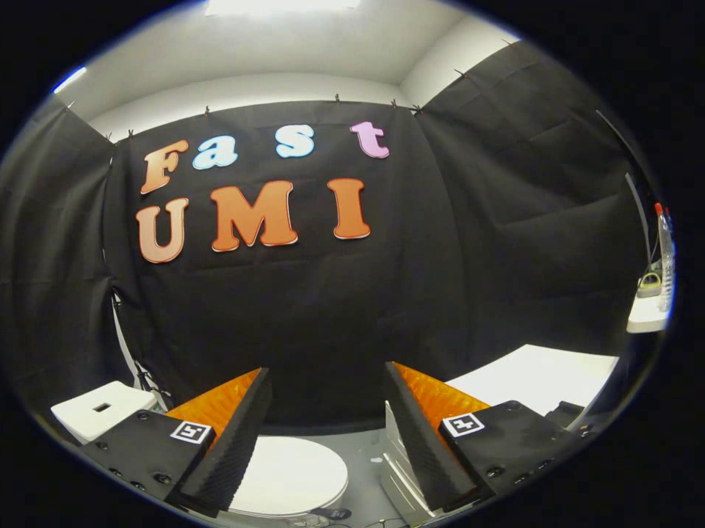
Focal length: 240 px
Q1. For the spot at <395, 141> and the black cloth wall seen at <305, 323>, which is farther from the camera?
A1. the spot at <395, 141>

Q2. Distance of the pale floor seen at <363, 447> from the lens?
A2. 0.926 metres

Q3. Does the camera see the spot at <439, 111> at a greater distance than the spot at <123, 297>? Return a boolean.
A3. true

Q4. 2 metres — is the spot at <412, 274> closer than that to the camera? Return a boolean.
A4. true

